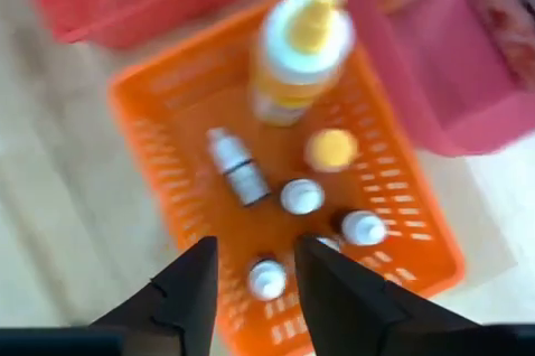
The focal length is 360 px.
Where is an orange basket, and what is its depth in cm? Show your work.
Pixel: (388, 160)
Edges: (172, 232), (397, 125)
Size in pixels = √((397 - 172)² + (232 - 125)²) = 249 px
Real size ≈ 11.1 cm
Distance from the camera = focal length · real size / size in pixels = 360 · 11.1 / 249 = 16.0 cm
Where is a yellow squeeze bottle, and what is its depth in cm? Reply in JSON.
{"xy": [298, 49], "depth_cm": 12.0}
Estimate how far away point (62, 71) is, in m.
0.224
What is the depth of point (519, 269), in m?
0.217
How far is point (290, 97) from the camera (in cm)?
14.5
